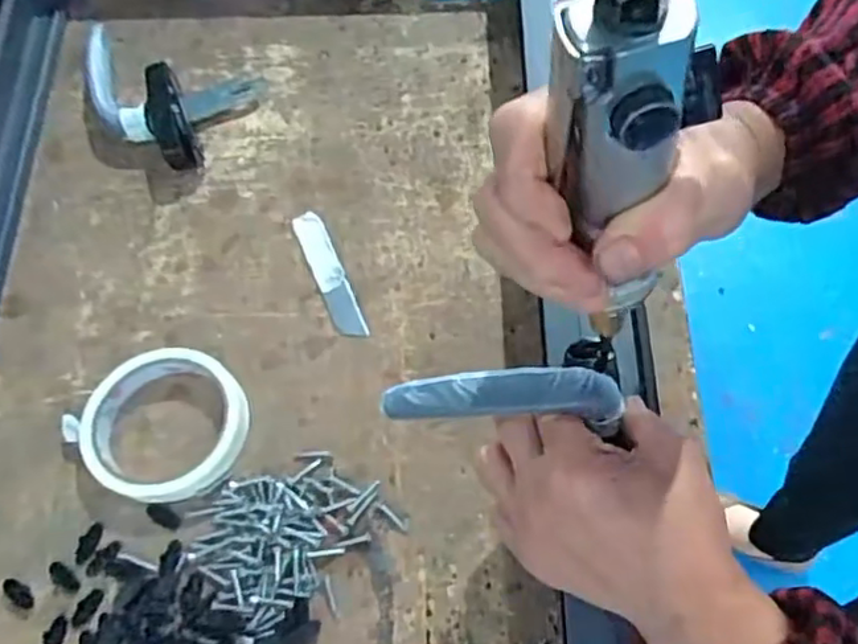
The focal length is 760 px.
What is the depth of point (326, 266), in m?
0.519
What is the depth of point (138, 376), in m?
0.456
